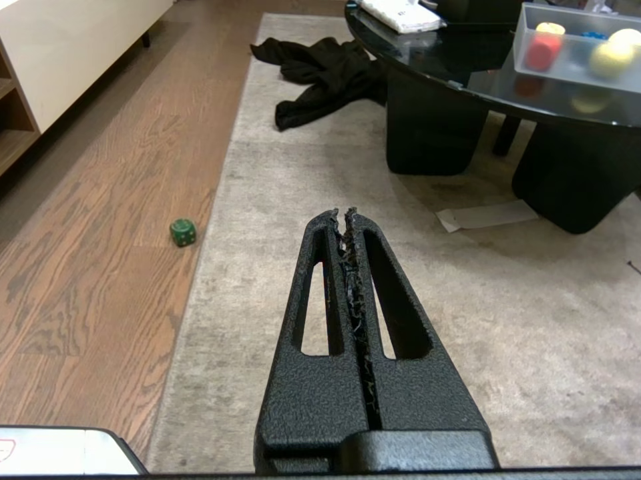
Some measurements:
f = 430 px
distance camera to pixel 290,79: 1659 millimeters.
estimated depth of pixel 238,250: 1005 millimeters.
distance camera to pixel 121,185: 1153 millimeters.
real distance pixel 382,207 to pixel 238,250: 395 millimeters.
